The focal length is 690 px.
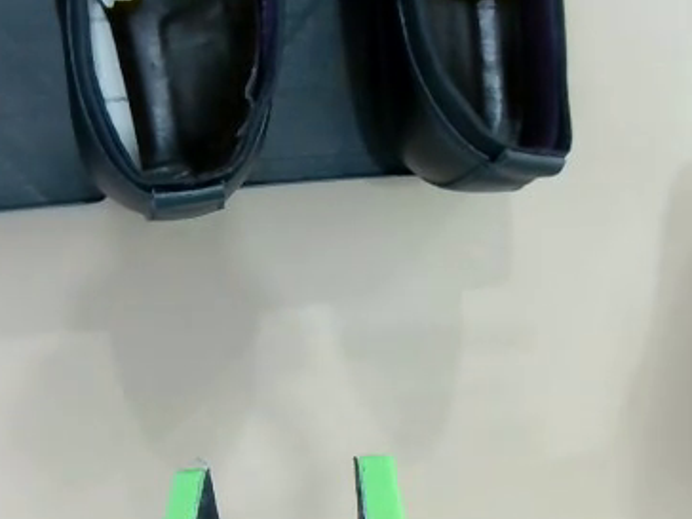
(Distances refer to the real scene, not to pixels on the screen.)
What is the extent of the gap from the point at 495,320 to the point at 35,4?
0.302m

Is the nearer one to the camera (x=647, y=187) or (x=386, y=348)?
(x=386, y=348)

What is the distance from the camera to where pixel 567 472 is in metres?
0.422

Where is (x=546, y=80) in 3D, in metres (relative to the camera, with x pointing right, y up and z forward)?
(0.080, 0.071, 0.262)

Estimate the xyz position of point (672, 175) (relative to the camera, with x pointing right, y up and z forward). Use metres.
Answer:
(0.224, 0.060, 0.438)

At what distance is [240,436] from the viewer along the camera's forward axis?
37.1 centimetres

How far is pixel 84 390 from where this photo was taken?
0.350 meters

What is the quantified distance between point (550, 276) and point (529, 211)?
0.137 ft

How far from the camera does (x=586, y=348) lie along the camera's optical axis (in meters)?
0.423

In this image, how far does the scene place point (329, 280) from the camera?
0.381m

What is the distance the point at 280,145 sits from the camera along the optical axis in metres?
0.308

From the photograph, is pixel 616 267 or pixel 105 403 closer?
pixel 105 403

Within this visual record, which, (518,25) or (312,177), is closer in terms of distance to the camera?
(518,25)

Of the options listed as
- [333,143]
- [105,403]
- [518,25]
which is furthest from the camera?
[105,403]

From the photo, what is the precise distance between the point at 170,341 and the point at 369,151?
14.7cm

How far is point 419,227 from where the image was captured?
15.51 inches

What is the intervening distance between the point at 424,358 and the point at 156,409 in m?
0.155

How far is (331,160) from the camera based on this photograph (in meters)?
0.316

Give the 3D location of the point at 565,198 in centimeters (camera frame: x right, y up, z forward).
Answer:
(13.7, 3.9, 41.7)

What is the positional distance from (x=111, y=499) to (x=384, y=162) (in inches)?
9.23

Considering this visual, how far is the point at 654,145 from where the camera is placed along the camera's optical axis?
43.4 centimetres

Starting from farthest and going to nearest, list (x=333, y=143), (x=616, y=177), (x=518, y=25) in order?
(x=616, y=177), (x=333, y=143), (x=518, y=25)

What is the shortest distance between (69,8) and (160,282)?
0.183 metres
